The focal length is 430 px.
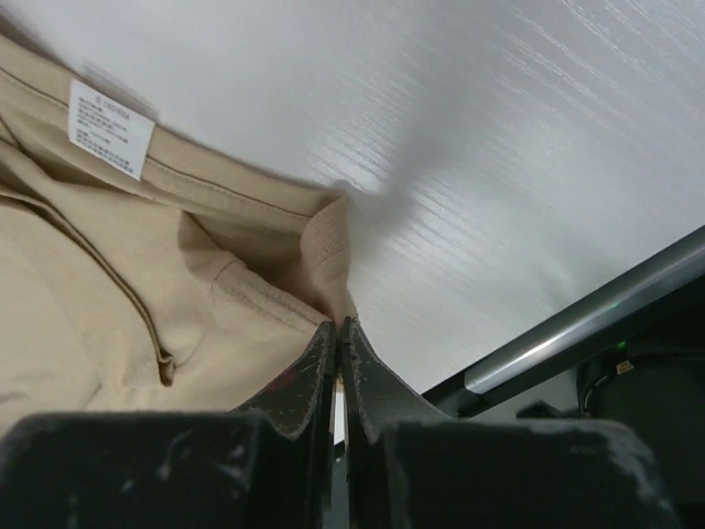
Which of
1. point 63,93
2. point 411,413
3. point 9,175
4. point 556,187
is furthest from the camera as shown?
point 9,175

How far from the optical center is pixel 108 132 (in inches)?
6.46

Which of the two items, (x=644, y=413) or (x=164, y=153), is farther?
(x=164, y=153)

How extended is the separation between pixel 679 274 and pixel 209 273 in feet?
0.58

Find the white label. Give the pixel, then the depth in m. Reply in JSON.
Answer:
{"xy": [110, 128], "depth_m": 0.163}

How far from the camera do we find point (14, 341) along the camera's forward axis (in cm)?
32.0

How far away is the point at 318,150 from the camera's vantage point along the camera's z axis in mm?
150

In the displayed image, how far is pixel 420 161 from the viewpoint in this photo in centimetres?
14.3

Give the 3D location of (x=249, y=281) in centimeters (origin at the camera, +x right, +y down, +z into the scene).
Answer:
(-4.4, 0.6, 18.4)

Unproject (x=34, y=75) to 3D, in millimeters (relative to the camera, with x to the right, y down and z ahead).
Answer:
(-116, -71, 156)

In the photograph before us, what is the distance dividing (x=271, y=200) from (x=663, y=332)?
0.15m

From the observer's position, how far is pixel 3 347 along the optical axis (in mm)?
331

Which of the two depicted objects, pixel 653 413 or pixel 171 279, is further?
pixel 171 279

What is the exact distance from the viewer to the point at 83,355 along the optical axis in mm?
306

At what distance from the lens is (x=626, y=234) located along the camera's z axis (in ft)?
0.46

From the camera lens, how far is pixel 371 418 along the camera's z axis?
6.9 cm

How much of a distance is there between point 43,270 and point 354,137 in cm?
19.6
